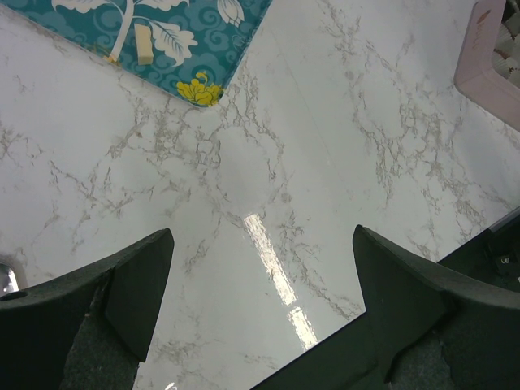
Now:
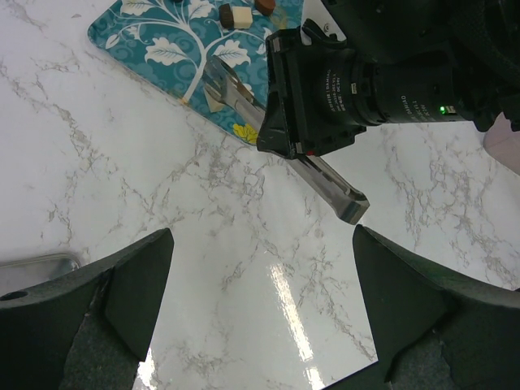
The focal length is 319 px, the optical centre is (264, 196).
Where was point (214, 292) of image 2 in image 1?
[177, 276]
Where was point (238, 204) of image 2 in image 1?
[193, 176]
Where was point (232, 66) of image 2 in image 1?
[167, 9]
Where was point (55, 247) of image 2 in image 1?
out of view
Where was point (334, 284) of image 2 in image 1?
[306, 250]
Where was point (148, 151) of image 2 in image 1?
[77, 125]
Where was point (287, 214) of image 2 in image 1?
[249, 181]
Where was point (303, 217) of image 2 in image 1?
[267, 182]
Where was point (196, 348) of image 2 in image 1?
[165, 336]
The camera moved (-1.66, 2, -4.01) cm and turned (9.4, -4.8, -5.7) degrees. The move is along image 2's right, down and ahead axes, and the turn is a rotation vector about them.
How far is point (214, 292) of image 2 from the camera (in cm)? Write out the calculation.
Same point in image 1: (177, 276)
Lens distortion: small
With the camera's turn undone = (177, 276) rotated by (-9.4, 4.8, 5.7) degrees = (191, 324)
Parallax in y = 324 - 292 = 32 px
Pixels from centre = 324 - 196 = 128 px
Depth = (focal length × move down - pixels from centre × move ahead) / parallax = (319 × 2 - 128 × (-4.01)) / 32 = (638 - (-513.28)) / 32 = 1151.28 / 32 = 36.0 cm
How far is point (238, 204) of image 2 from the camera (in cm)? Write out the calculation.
Same point in image 1: (193, 176)
Lens distortion: small
With the camera's turn undone = (193, 176) rotated by (-9.4, 4.8, 5.7) degrees = (220, 223)
Parallax in y = 223 - 204 = 19 px
Pixels from centre = 223 - 196 = 27 px
Depth = (focal length × move down - pixels from centre × move ahead) / parallax = (319 × 2 - 27 × (-4.01)) / 19 = (638 - (-108.27)) / 19 = 746.27 / 19 = 39.3 cm
